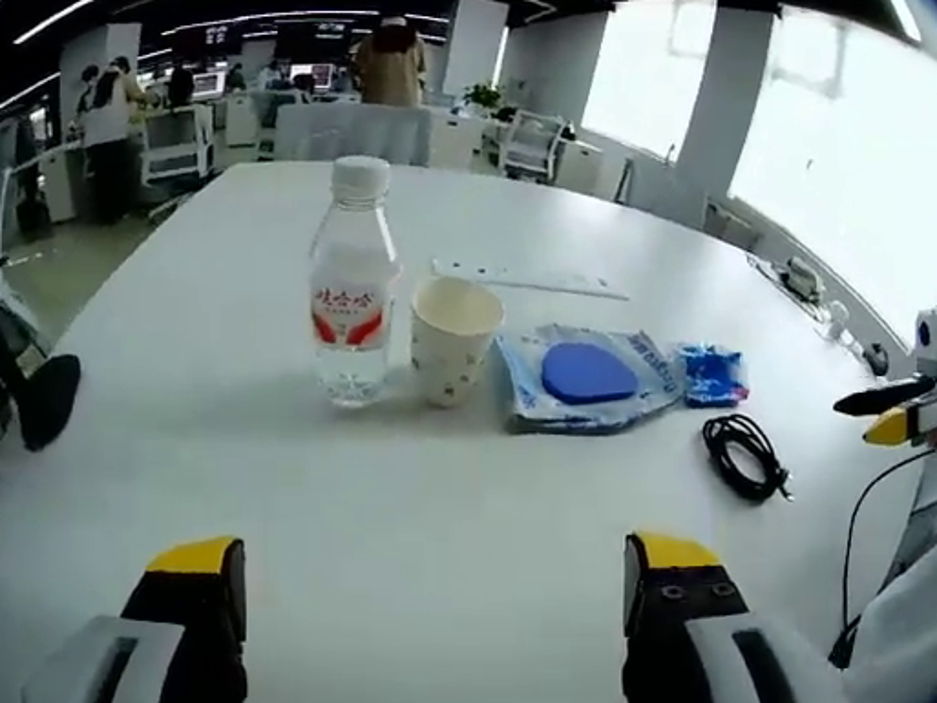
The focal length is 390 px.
### Pushing the small blue packet @ (713, 367) from its right side in the image, would it travel toward the middle or the edge of the photo? Answer in JSON.
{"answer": "the middle"}

### If a sheet slid horizontally across the camera's lens and covered the paper cup @ (457, 316) before the small blue packet @ (713, 367), which side did it come in from, left or right? Answer in JSON.
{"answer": "left"}

